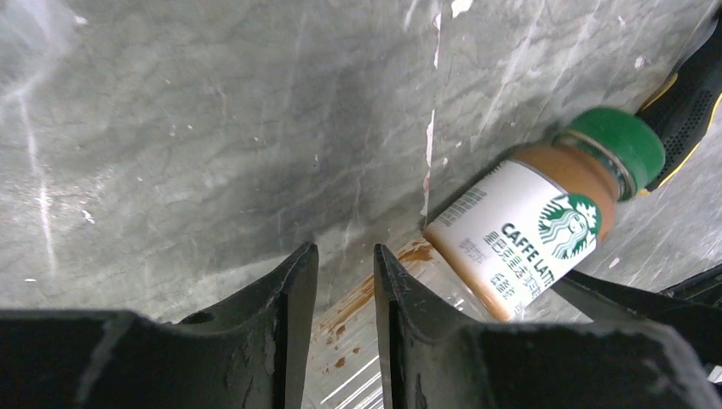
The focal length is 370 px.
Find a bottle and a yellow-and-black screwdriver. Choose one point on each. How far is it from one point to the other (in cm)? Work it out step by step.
Bottle: pixel (530, 221), depth ~ 13.6 cm
Yellow-and-black screwdriver: pixel (678, 111), depth ~ 17.6 cm
Gap in the image plane ~ 10.5 cm
Depth gap = 17.6 - 13.6 = 4.0 cm
Straight-line distance = sqrt(gap in the image plane**2 + depth gap**2) = sqrt(10.5**2 + 4.0**2) = 11.2 cm
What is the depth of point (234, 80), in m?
0.112
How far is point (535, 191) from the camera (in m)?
0.140
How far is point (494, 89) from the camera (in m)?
0.152
